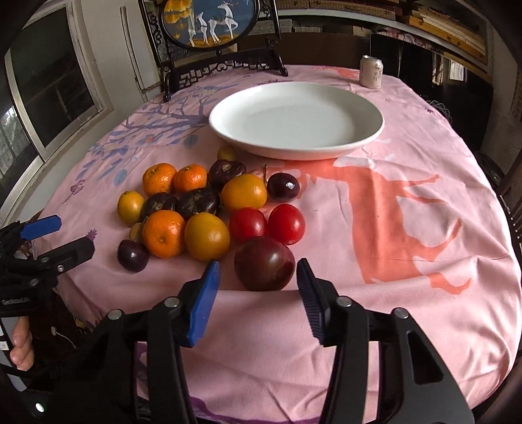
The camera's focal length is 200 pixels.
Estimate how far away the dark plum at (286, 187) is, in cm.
18.1
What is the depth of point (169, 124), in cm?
36.3
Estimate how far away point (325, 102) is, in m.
0.307
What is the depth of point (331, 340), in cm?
6.4
